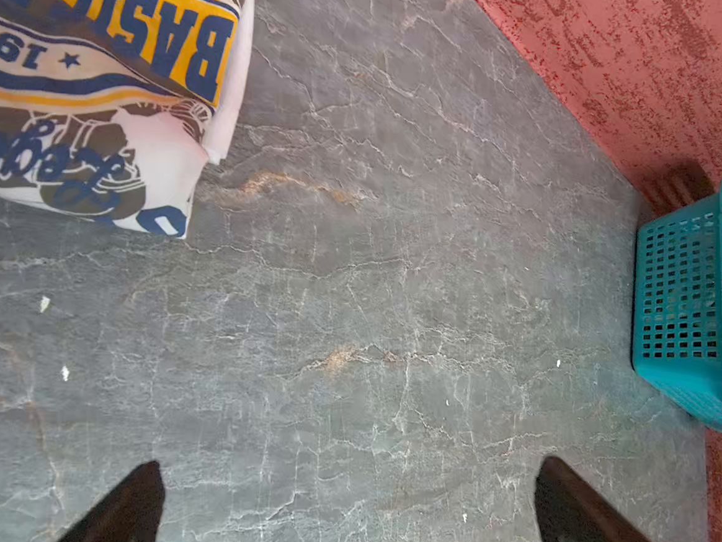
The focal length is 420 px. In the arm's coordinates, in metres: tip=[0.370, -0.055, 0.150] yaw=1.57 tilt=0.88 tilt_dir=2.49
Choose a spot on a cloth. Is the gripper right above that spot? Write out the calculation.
Cloth: at (8, 28)
Going straight down, the gripper lands at: (172, 405)
Offset right in the picture ≈ -0.079 m
Offset up in the picture ≈ 0.142 m
Picture right, in the arm's axes = (cos(yaw), sin(yaw)) = (cos(1.57), sin(1.57)) = (0.001, 1.000)
Picture up, in the arm's axes = (-sin(yaw), cos(yaw)) = (-1.000, 0.001)
Move = offset right × picture right + offset up × picture up = -0.079 × (0.001, 1.000) + 0.142 × (-1.000, 0.001) = (-0.142, -0.079) m
Goal = tip + move = (0.370, -0.055) + (-0.142, -0.079) = (0.228, -0.134) m
Distance to move = √((-0.142)² + (-0.079)²) = 0.162 m
Lined up (within 0.02 m)? 0.162 ≥ 0.02, so no
